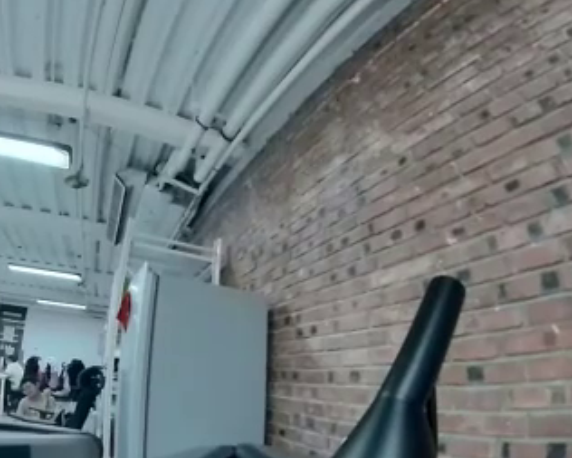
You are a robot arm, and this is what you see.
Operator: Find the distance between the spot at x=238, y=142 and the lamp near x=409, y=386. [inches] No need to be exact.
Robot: Straight line: 65 in.
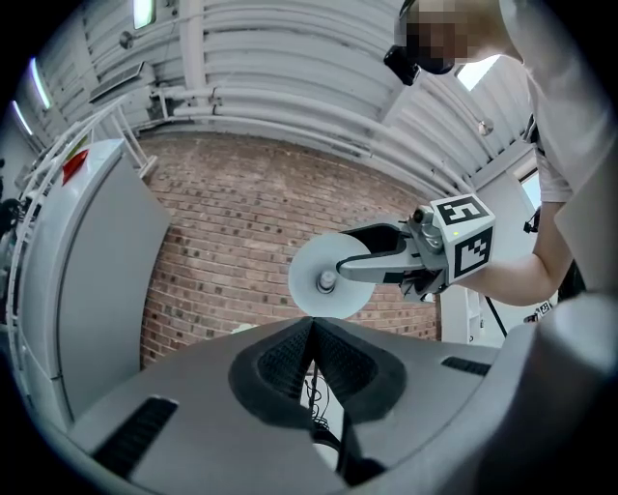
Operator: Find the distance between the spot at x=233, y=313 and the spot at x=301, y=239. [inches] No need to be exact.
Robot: Straight line: 23 in.
